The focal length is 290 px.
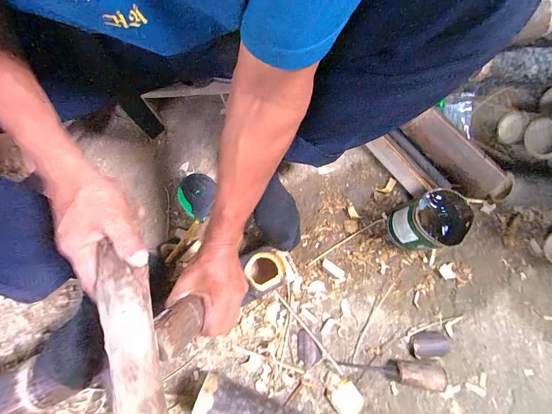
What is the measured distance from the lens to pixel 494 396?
1.761 ft

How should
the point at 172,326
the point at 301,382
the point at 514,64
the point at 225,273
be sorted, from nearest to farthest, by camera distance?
the point at 172,326 < the point at 225,273 < the point at 301,382 < the point at 514,64

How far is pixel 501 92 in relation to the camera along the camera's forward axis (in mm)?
646

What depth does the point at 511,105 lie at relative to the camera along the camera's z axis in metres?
0.66

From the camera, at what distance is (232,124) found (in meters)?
0.34

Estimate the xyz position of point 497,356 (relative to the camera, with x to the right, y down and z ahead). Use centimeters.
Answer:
(42.4, 28.5, 55.3)

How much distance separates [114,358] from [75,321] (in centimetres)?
22.3

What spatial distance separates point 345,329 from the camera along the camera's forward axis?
0.55 metres

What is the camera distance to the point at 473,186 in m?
0.58

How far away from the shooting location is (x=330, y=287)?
567 mm

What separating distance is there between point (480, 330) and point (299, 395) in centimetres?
37.3

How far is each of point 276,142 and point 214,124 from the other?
327 mm

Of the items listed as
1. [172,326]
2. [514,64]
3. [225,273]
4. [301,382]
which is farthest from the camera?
[514,64]

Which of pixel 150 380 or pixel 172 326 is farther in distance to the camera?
pixel 172 326

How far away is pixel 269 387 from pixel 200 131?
0.52 meters

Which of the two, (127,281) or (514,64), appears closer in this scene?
(127,281)

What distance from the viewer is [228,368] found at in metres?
0.53

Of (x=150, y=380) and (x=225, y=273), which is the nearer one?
(x=150, y=380)

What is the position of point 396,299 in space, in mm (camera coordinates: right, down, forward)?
(239, 184, 572)

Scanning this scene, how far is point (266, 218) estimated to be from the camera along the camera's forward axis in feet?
1.75

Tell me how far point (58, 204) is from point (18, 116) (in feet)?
0.30

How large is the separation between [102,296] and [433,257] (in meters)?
0.58

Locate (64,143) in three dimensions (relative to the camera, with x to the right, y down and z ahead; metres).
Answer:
(-0.219, -0.066, 0.300)
